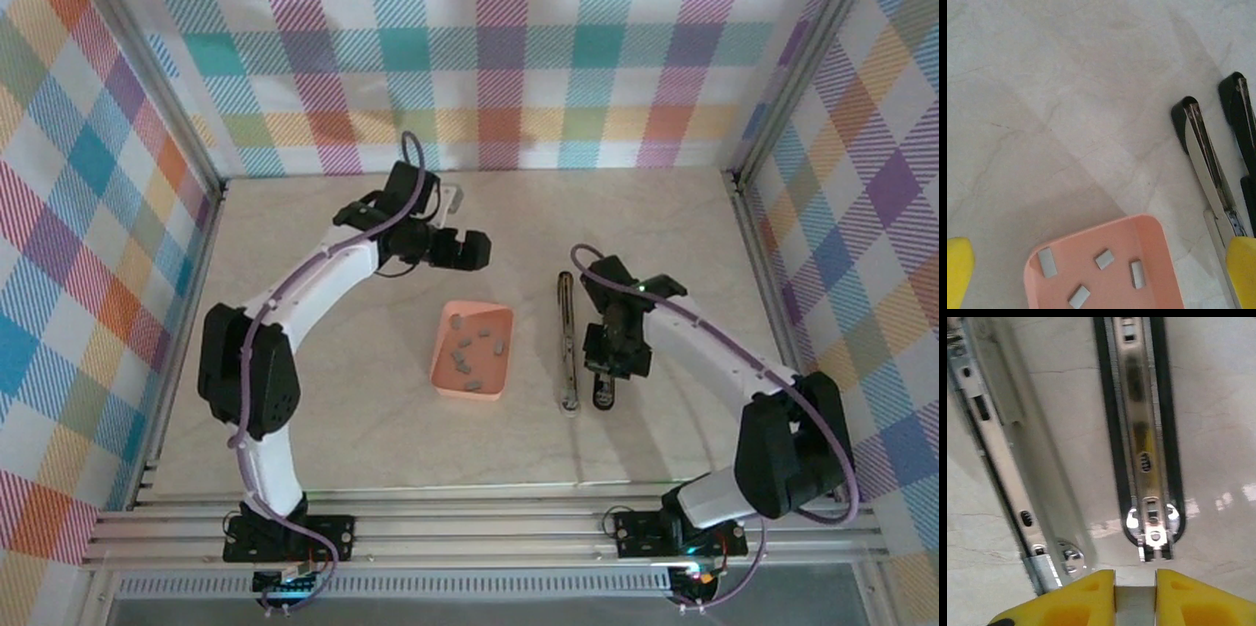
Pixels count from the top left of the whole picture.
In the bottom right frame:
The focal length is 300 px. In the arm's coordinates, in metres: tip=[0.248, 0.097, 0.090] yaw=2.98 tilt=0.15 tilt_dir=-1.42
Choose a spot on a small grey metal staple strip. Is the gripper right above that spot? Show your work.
Small grey metal staple strip: at (1135, 613)
Going straight down, the gripper lands at: (1134, 586)
Gap right in the picture: about 0.000 m
Gap up in the picture: about -0.007 m
Picture right, in the arm's axes = (cos(yaw), sin(yaw)) = (cos(2.98), sin(2.98)) = (-0.987, 0.161)
Picture up, in the arm's axes = (-sin(yaw), cos(yaw)) = (-0.161, -0.987)
Move = gap right * picture right + gap up * picture up = 0.000 * (-0.987, 0.161) + (-0.007) * (-0.161, -0.987) = (0.001, 0.007) m
Goal = tip + move = (0.248, 0.097) + (0.001, 0.007) = (0.249, 0.104) m
Distance to move = sqrt(0.001^2 + 0.007^2) = 0.007 m
Lined up (within 0.02 m)? 0.007 < 0.02, so yes
